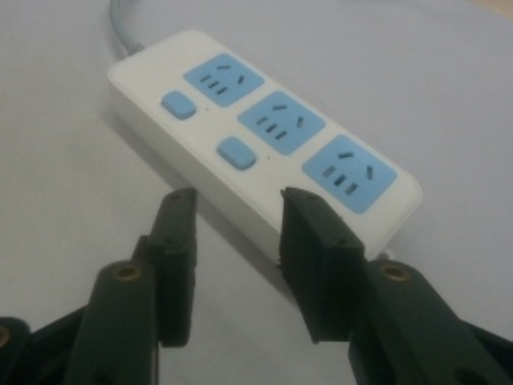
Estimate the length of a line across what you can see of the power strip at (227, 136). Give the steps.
Real size ≈ 16.3 cm
Edges: (121, 61), (382, 246)
Size in pixels = sqrt((382 - 121)^2 + (246 - 61)^2) = 320 px
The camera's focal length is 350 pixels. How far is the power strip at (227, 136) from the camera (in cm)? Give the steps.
Depth = focal length * real size / size in pixels = 350 * 16.3 / 320 = 17.8 cm
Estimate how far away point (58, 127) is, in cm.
20.7
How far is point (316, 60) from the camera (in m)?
0.254
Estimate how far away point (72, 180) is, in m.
0.187
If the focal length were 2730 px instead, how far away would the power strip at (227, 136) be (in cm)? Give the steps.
Depth = focal length * real size / size in pixels = 2730 * 16.3 / 320 = 139.1 cm
